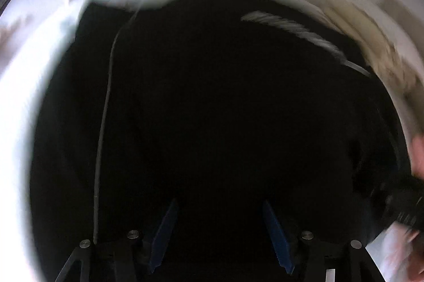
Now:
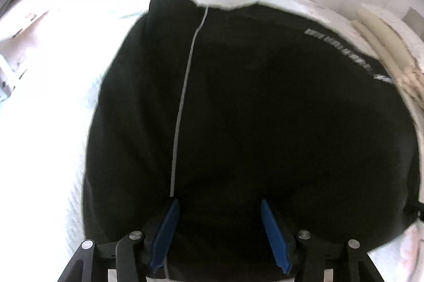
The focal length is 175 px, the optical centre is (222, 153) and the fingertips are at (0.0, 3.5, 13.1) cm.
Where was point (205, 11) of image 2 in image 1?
[133, 15]
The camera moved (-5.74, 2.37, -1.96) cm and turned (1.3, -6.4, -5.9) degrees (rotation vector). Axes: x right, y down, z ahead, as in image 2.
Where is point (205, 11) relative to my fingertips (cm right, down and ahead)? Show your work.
Match in image 1: (133, 15)
Lens distortion: too large to triangulate
Depth by eye ≈ 17.3 cm
Right of the camera ≈ -2.3 cm
Down from the camera ≈ -18.7 cm
From the fingertips = (right, down, depth) − fingertips = (-2.3, -18.7, 17.3) − (0.0, 3.5, 13.1) = (-2.3, -22.2, 4.2) cm
Between the fingers? no
